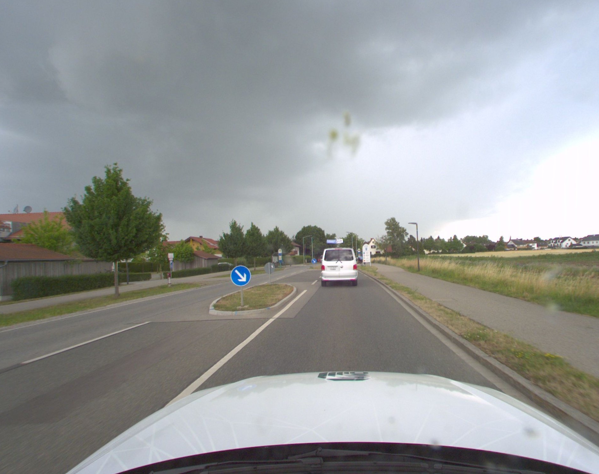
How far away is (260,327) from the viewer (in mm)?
6749

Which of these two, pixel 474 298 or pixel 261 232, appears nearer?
pixel 474 298

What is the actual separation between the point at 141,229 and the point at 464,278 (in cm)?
1799

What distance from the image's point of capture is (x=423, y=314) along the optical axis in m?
7.06

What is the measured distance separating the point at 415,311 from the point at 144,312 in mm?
8526

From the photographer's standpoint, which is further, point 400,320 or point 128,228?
point 128,228

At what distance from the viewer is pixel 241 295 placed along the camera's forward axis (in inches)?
498

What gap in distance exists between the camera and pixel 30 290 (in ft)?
67.0

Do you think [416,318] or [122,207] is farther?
[122,207]

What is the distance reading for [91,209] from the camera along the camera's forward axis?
1824 centimetres

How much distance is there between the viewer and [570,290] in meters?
7.90

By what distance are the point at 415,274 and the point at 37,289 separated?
24895 mm

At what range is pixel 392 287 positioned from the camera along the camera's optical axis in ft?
42.5

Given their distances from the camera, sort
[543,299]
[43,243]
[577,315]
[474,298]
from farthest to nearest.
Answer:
[43,243] > [474,298] > [543,299] > [577,315]

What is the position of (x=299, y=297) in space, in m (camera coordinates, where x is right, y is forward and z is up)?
(0.07, 11.79, -2.29)

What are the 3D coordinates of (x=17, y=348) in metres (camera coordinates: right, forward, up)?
(-5.32, 6.58, -2.15)

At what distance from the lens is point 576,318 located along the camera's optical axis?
19.8ft

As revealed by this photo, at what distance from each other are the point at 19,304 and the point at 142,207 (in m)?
8.27

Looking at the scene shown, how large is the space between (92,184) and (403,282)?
18048 mm

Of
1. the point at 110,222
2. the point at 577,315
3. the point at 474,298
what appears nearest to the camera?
the point at 577,315

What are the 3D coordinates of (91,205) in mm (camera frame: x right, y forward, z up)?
(-10904, 18287, 1599)

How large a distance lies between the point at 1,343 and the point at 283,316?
5925mm

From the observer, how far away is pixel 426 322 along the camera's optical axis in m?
6.49
